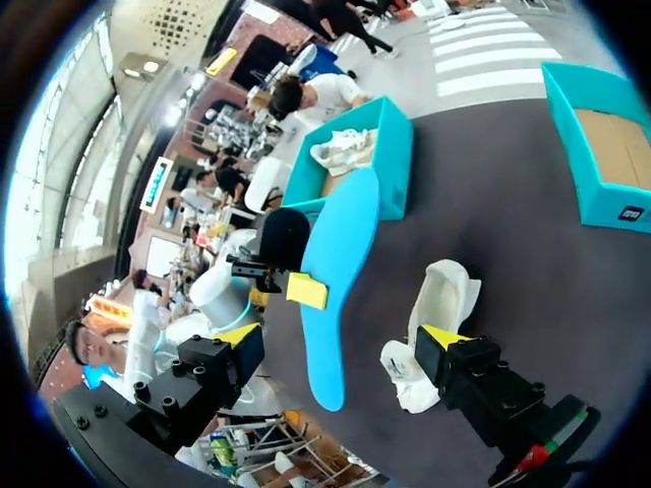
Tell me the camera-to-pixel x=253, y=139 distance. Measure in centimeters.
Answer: 393.5 cm
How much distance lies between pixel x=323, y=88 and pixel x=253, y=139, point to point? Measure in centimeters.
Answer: 360.4 cm
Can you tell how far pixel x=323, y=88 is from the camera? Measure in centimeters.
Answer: 109.6 cm
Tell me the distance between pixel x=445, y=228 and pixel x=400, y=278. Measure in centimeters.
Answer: 14.6 cm
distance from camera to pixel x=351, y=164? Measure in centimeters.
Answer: 61.2 cm
